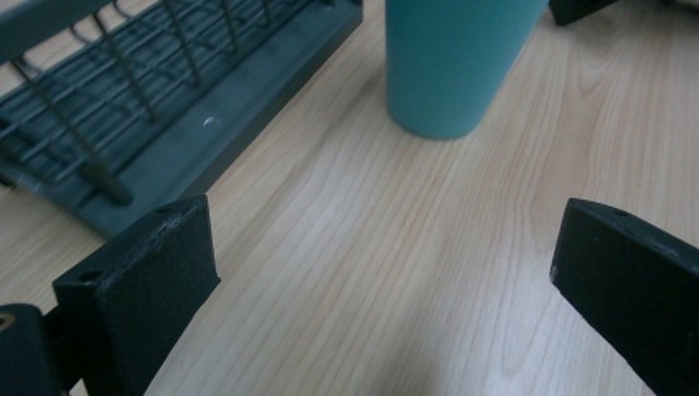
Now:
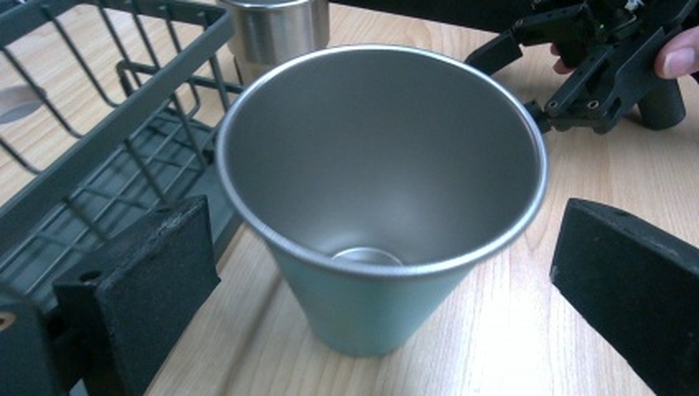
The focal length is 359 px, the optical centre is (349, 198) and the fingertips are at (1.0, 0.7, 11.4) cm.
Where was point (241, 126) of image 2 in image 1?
out of view
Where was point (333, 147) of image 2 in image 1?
out of view
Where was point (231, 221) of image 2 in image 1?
[346, 25]
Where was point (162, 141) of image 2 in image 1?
out of view
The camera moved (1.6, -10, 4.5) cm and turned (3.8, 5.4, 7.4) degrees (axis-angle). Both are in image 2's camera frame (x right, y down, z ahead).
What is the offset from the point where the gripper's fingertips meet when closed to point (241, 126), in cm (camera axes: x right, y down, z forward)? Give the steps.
In image 1: out of view, so can't triangulate
Depth ≈ 10.7 cm
Right of the camera = (x − centre x) × depth ÷ focal length = (241 − 349) × 10.7 ÷ 359 = -3.2 cm
Down from the camera = (y − centre y) × depth ÷ focal length = (126 − 198) × 10.7 ÷ 359 = -2.1 cm
From the fingertips = (right, down, depth) − fingertips = (-3.2, -2.1, 10.7) − (1.0, 0.7, 11.4) = (-4.2, -2.8, -0.7) cm
Between the fingers? no
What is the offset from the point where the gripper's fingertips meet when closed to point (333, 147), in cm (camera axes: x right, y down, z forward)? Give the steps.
In image 1: out of view, so can't triangulate
Depth ≈ 14.5 cm
Right of the camera = (x − centre x) × depth ÷ focal length = (333 − 349) × 14.5 ÷ 359 = -0.6 cm
Down from the camera = (y − centre y) × depth ÷ focal length = (147 − 198) × 14.5 ÷ 359 = -2.1 cm
From the fingertips = (right, down, depth) − fingertips = (-0.6, -2.1, 14.5) − (1.0, 0.7, 11.4) = (-1.6, -2.8, 3.1) cm
Between the fingers? no
